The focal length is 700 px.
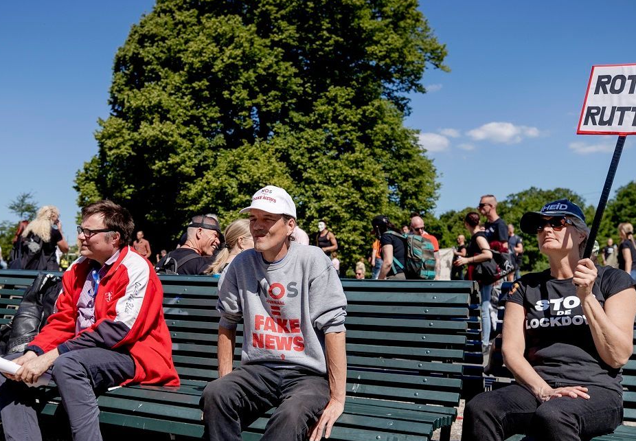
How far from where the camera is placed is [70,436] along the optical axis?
499 cm

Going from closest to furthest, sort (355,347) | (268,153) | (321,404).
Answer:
(321,404) < (355,347) < (268,153)

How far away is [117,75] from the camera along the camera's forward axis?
27.1 metres

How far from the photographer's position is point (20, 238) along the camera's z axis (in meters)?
8.71

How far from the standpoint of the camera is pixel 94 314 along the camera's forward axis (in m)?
4.49

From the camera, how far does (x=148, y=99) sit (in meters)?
23.8

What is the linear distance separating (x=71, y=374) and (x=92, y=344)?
0.31 metres

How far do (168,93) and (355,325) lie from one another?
20882mm

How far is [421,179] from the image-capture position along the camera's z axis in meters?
27.2

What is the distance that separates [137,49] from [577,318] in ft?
81.5

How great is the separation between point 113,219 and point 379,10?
24.1m

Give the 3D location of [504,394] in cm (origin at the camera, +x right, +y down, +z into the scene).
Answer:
(93, 87, 351)

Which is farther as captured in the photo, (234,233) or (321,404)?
(234,233)

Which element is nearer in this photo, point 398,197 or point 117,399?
point 117,399

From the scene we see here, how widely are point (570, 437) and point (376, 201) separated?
2139 centimetres

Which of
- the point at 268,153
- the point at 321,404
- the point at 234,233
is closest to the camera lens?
the point at 321,404

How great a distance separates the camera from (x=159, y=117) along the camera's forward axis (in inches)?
938

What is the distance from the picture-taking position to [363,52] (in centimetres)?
2612

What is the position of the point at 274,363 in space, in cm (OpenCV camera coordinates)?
(-25, 82, 394)

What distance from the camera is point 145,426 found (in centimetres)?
387

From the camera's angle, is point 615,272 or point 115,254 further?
point 115,254

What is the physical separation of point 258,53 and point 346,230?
662cm

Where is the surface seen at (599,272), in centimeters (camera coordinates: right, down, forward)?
(152, 29, 389)
